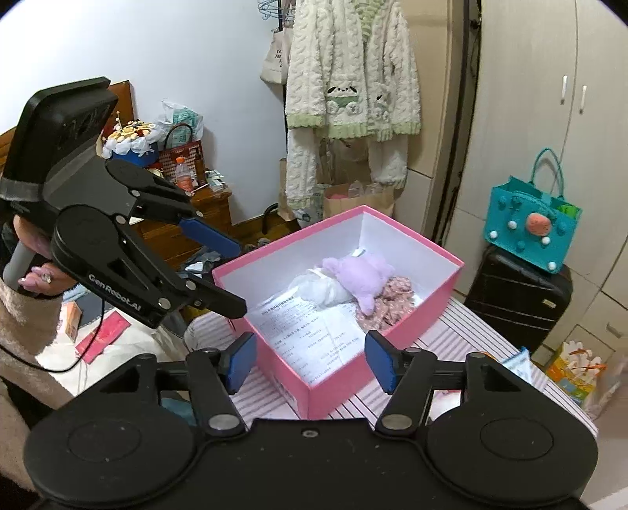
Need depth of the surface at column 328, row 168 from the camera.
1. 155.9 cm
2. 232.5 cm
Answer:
1. 155.9 cm
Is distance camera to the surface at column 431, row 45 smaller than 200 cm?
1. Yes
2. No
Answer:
1. Yes
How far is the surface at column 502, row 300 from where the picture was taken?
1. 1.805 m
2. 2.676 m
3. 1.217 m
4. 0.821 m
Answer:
4. 0.821 m
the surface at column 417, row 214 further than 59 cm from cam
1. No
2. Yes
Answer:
2. Yes
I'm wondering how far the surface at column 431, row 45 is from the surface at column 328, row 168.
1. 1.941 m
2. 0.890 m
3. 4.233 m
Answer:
2. 0.890 m
